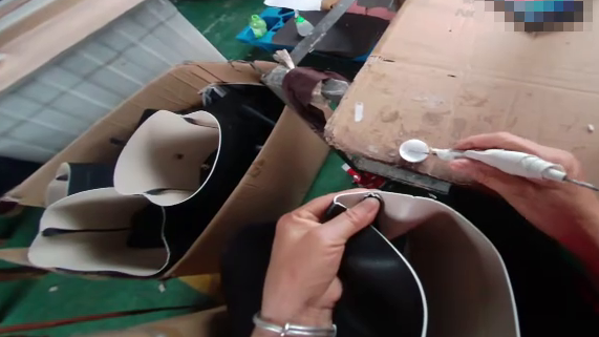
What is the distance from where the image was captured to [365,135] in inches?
14.83

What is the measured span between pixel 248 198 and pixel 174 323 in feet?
0.875

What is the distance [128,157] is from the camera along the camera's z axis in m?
0.852

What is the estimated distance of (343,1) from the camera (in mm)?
500

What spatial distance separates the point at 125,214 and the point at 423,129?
885 mm

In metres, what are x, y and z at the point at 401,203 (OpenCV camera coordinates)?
(0.094, 0.044, 0.315)

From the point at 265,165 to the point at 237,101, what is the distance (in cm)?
39.9

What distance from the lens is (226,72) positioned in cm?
100.6

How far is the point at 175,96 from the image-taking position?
1.118 m

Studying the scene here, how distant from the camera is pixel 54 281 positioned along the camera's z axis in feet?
4.532

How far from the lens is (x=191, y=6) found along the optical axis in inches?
74.28

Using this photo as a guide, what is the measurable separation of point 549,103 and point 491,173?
14.5 cm

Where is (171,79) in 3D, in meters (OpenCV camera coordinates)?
(-0.394, -0.362, 1.071)

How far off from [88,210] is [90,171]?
173mm

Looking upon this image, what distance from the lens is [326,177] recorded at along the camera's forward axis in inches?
43.80

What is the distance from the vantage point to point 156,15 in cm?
102.5

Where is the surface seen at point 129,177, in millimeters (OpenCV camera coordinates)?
(-338, 11, 816)
